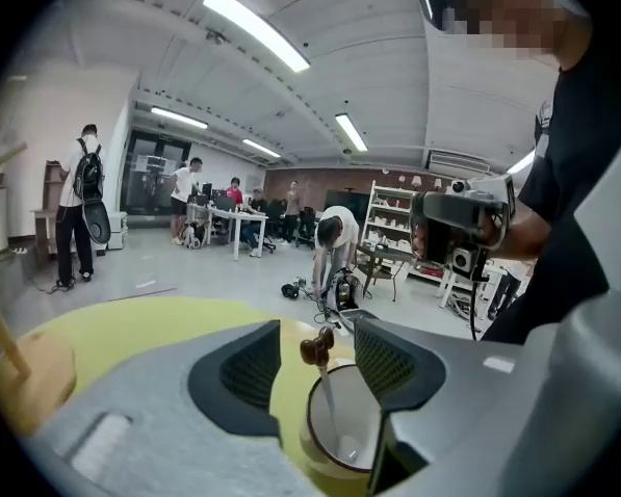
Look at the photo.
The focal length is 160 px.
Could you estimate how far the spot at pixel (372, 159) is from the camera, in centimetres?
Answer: Maybe 427.1 cm.
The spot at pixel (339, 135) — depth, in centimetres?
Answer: I'd say 342.6 cm.
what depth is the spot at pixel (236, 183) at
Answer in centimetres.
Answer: 377.1 cm, roughly.
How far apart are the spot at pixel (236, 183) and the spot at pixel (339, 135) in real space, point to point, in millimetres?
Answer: Approximately 2947 mm.
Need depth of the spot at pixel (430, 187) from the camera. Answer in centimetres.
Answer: Somewhere near 343.4 cm.
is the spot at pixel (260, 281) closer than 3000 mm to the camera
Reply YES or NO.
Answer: YES
